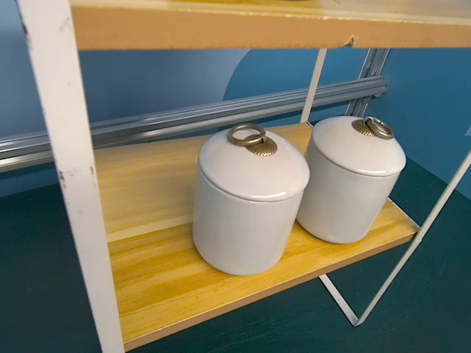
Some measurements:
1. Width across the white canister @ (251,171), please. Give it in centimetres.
approx. 6.6 centimetres
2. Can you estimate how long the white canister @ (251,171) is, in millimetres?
approx. 95 millimetres
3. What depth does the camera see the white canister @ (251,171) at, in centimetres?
approx. 20.2 centimetres
